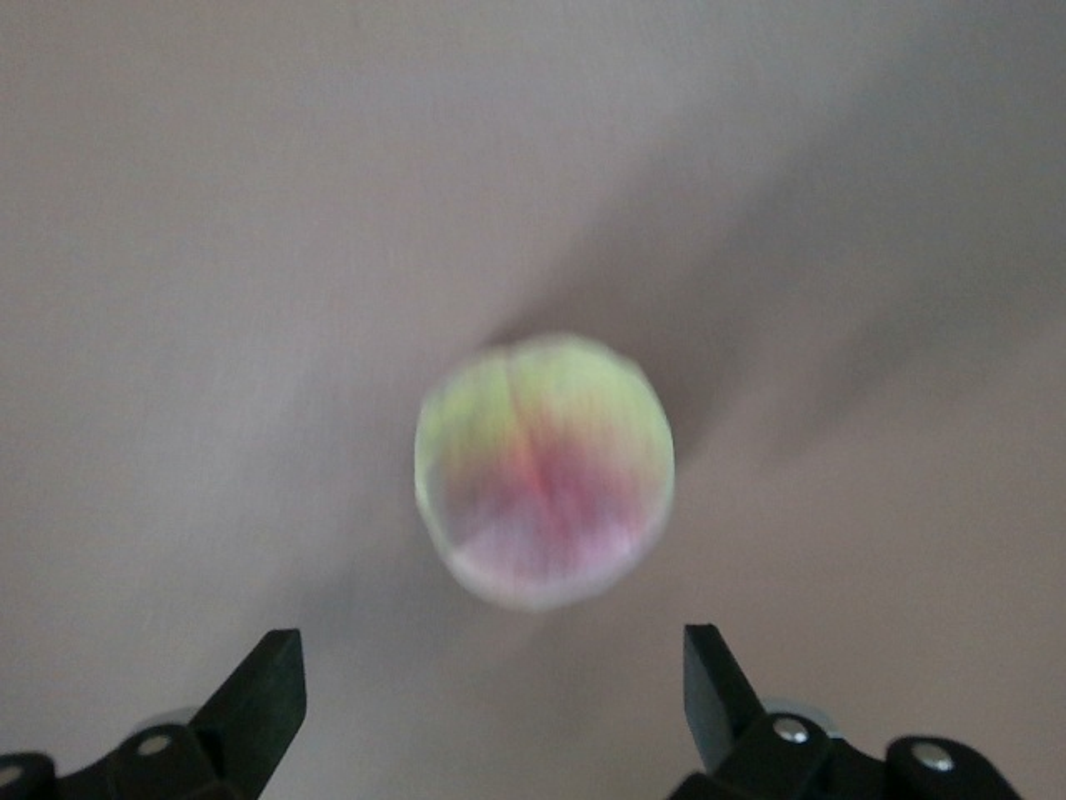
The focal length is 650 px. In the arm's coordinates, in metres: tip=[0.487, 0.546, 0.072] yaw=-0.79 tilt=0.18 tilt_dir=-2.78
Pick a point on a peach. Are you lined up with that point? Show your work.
Peach: pixel (545, 472)
Where the gripper would land: (502, 595)
Offset right in the picture ≈ 0.013 m
Offset up in the picture ≈ 0.042 m
Picture right, in the arm's axes = (cos(yaw), sin(yaw)) = (cos(-0.79), sin(-0.79)) = (0.704, -0.710)
Picture up, in the arm's axes = (-sin(yaw), cos(yaw)) = (0.710, 0.704)
Move = offset right × picture right + offset up × picture up = 0.013 × (0.704, -0.710) + 0.042 × (0.710, 0.704) = (0.039, 0.020) m
Target = tip + move = (0.487, 0.546) + (0.039, 0.020) = (0.526, 0.566) m
Length of the move = √(0.039² + 0.020²) = 0.044 m
Lined up (within 0.02 m)? 0.044 ≥ 0.02, so no
